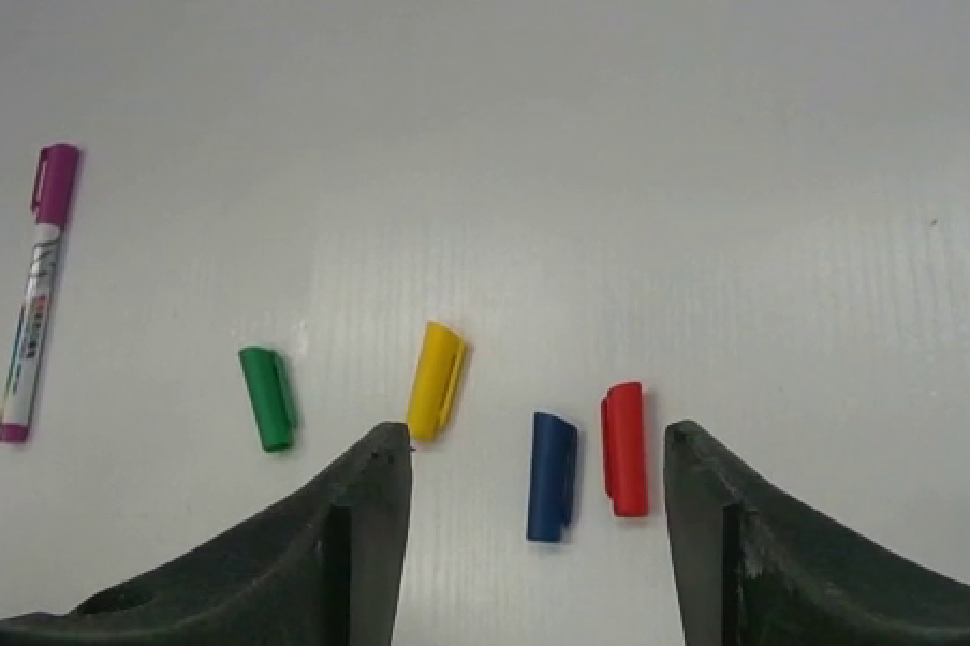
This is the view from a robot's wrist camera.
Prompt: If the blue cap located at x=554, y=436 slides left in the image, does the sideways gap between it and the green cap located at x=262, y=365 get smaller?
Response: yes

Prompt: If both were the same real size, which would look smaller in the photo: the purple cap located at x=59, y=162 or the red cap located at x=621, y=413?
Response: the purple cap

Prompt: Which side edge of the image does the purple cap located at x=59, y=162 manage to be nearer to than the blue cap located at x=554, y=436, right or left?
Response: left

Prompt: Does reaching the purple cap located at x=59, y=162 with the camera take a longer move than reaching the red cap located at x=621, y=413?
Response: yes

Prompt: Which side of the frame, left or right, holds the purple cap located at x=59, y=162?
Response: left

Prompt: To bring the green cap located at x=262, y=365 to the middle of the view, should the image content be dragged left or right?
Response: right

